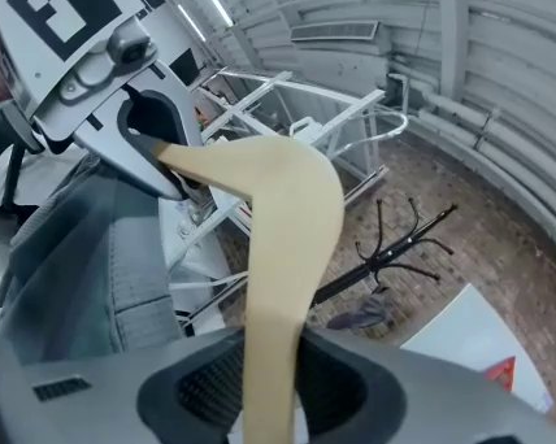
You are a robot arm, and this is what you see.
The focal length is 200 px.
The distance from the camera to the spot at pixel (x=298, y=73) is 2.8 m.
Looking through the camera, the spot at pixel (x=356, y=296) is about 1.1 m away.
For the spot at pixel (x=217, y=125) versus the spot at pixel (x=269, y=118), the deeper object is the spot at pixel (x=269, y=118).
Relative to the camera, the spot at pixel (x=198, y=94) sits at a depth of 2.6 m.
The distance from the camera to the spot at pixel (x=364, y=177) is 1.3 m.
